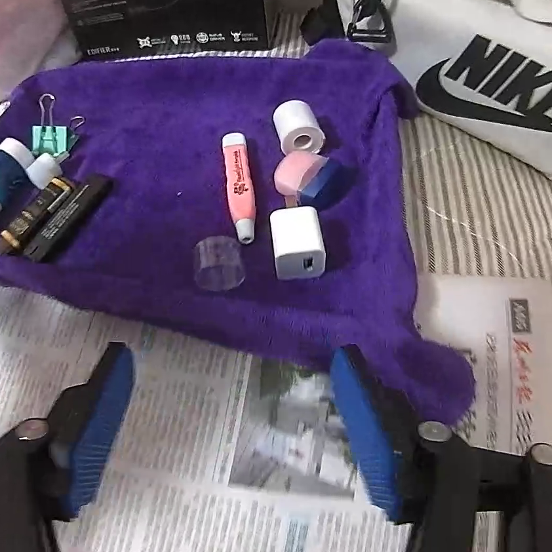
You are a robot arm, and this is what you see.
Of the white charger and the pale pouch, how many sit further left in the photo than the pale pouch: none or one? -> One
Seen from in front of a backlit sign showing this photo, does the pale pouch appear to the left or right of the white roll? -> Right
